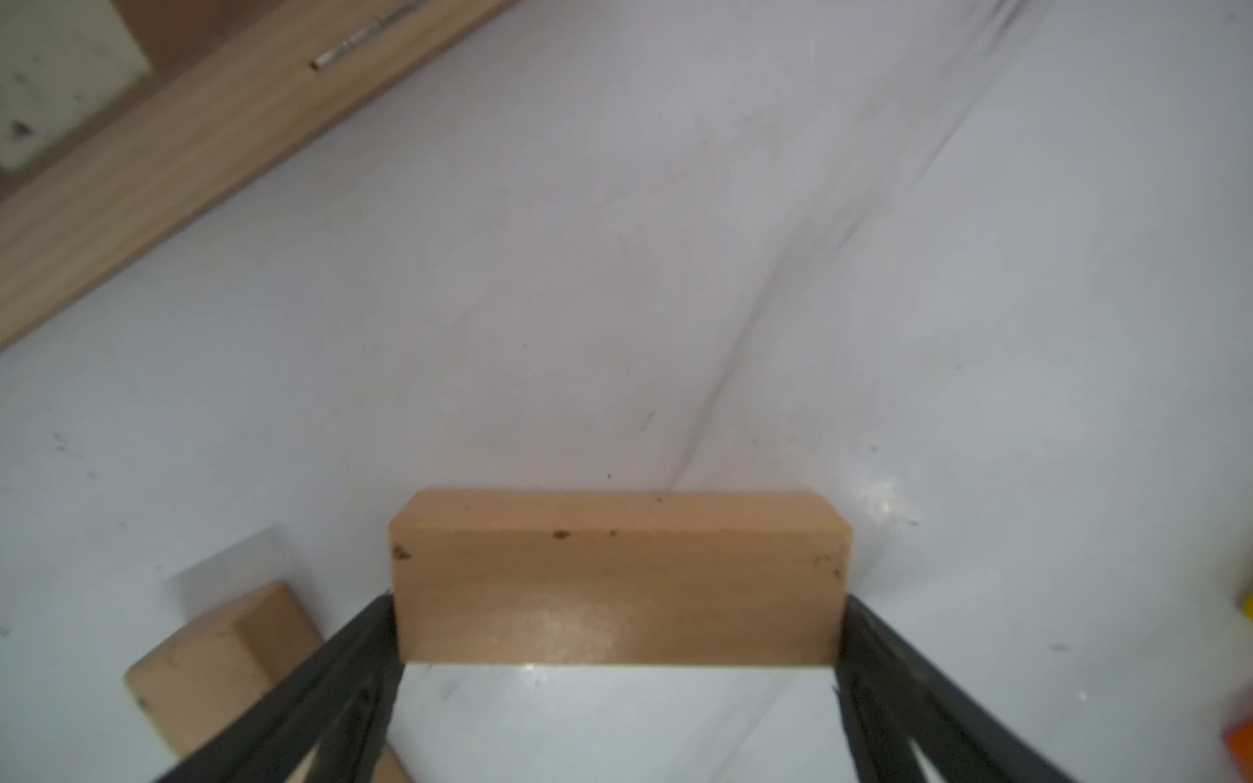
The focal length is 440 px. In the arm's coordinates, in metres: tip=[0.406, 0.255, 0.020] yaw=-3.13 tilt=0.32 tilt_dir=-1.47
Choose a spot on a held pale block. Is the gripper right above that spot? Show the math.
Held pale block: at (617, 577)
Where the gripper would land: (614, 625)
Gap right in the picture ≈ 0.000 m
Gap up in the picture ≈ 0.019 m
Picture right, in the arm's axes = (cos(yaw), sin(yaw)) = (cos(-3.13), sin(-3.13)) = (-1.000, -0.012)
Picture up, in the arm's axes = (-sin(yaw), cos(yaw)) = (0.012, -1.000)
Move = gap right × picture right + gap up × picture up = 0.000 × (-1.000, -0.012) + 0.019 × (0.012, -1.000) = (0.000, -0.019) m
Target = tip + move = (0.406, 0.255) + (0.000, -0.019) = (0.406, 0.236) m
Distance to move = √(0.000² + (-0.019)²) = 0.019 m
Lined up (within 0.02 m)? 0.019 < 0.02, so yes
